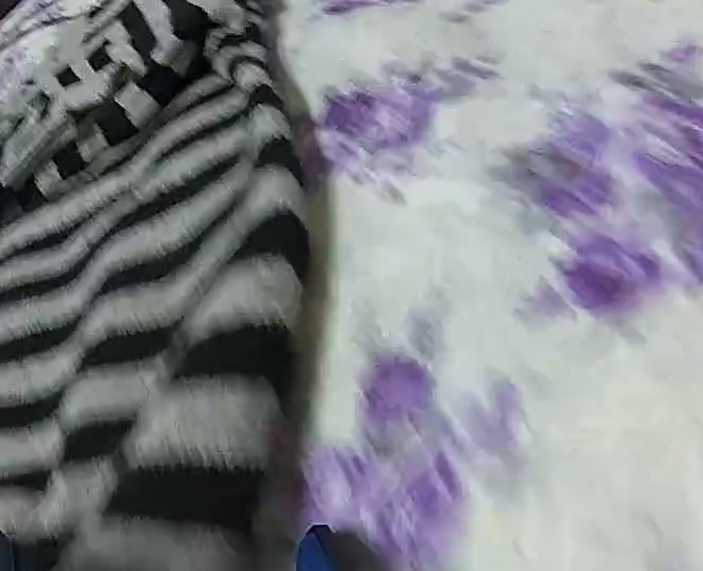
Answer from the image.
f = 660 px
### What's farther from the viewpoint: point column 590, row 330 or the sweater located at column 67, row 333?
the sweater located at column 67, row 333

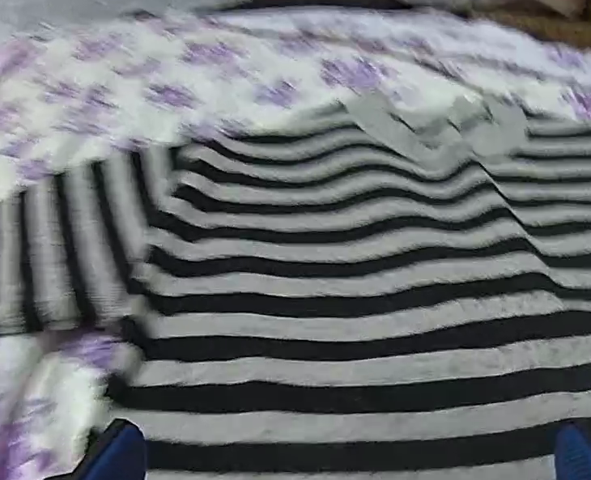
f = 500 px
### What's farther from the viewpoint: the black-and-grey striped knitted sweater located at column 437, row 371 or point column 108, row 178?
point column 108, row 178

